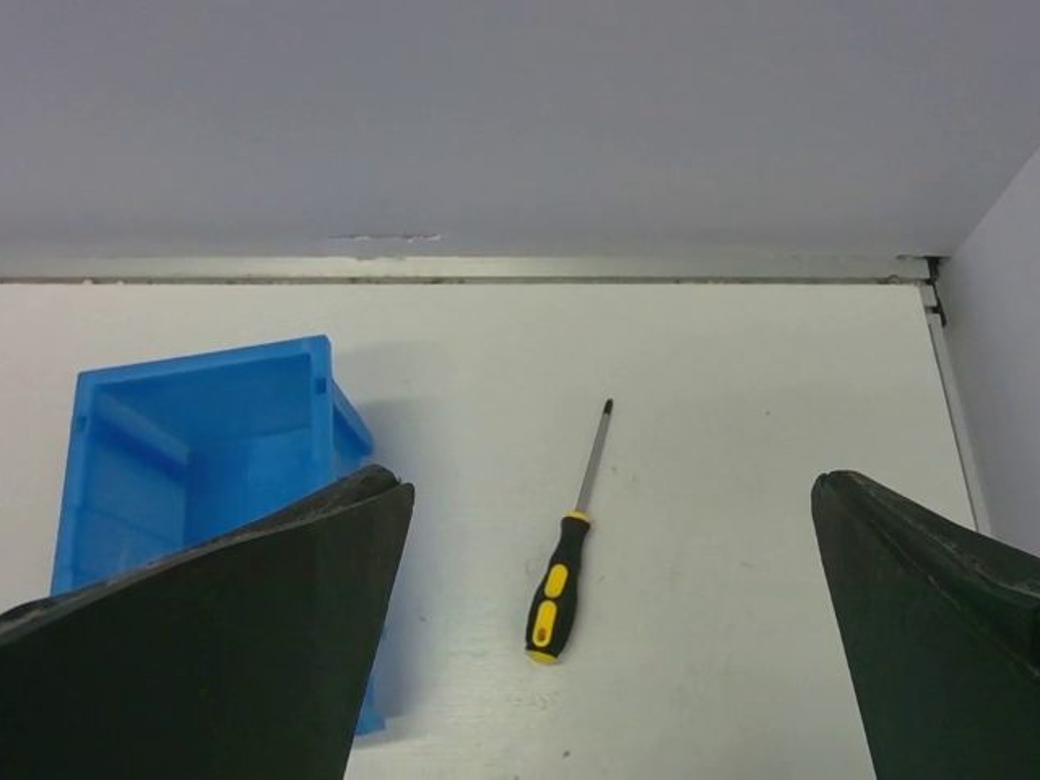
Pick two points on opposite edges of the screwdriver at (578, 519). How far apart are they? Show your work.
Real size ≈ 19.8 cm
Opposite edges: (538, 662), (612, 404)
Size in the image = √((612 − 538)² + (662 − 404)²) = 268 px
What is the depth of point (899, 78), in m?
0.46
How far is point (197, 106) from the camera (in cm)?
46.6
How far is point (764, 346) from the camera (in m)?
0.59
